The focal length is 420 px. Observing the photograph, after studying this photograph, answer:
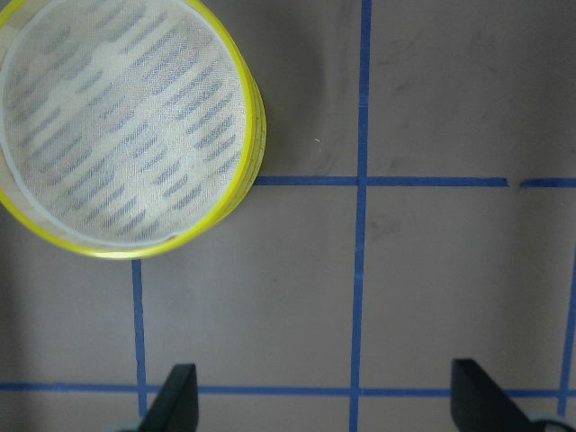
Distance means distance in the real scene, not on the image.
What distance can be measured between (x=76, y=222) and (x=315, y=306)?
0.831 ft

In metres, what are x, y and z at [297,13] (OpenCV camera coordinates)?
(0.004, -0.198, 0.412)

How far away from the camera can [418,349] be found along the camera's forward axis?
467 mm

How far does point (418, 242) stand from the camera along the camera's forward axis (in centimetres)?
44.7

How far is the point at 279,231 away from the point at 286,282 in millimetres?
57

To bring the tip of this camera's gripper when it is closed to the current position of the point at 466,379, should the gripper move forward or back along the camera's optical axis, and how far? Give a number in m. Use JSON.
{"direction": "back", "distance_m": 0.028}

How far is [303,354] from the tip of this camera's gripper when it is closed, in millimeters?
326

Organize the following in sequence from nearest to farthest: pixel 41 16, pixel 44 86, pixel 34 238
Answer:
1. pixel 41 16
2. pixel 44 86
3. pixel 34 238

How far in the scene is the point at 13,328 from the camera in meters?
0.471

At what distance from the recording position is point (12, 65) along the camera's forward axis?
1.067 feet

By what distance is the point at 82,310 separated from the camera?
1.529ft

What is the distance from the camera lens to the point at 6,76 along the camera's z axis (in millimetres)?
329

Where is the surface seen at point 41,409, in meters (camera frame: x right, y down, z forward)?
(-0.297, 0.231, 0.487)

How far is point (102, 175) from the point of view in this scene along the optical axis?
355 millimetres

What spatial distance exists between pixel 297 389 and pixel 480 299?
0.228 meters

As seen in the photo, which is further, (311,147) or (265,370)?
(265,370)

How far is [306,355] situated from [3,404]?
36.4 centimetres

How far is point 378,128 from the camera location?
0.429m

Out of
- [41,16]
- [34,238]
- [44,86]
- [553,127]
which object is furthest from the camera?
[34,238]

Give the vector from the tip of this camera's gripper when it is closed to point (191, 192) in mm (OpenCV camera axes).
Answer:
(-98, -78, 195)

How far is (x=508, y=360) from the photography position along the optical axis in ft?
1.533

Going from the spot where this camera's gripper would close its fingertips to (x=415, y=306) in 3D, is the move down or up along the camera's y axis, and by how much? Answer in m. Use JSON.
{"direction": "down", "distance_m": 0.043}

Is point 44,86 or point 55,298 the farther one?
point 55,298

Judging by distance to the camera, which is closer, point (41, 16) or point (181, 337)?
point (41, 16)

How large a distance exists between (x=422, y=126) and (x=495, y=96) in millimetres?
78

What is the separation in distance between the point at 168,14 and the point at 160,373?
0.375m

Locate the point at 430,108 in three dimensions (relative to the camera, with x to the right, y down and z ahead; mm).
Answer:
(140, -107, 425)
